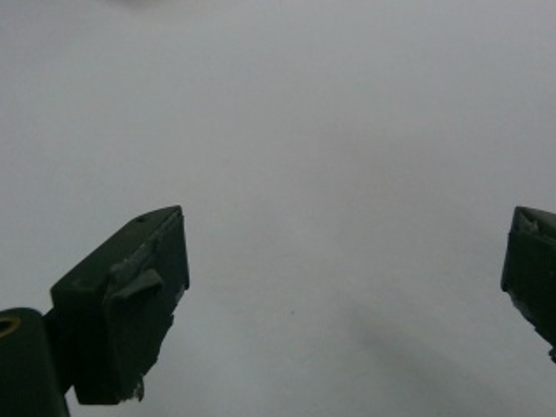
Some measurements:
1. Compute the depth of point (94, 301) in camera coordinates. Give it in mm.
The depth is 64 millimetres.
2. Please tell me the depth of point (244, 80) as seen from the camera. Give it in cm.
Somewhere near 24.3 centimetres.
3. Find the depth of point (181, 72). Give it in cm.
I'd estimate 25.6 centimetres.
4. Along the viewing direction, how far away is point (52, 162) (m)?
Point (52, 162) sits about 0.226 metres away.
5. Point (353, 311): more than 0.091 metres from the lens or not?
yes
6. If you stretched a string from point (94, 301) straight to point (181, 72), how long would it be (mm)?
About 222 millimetres.
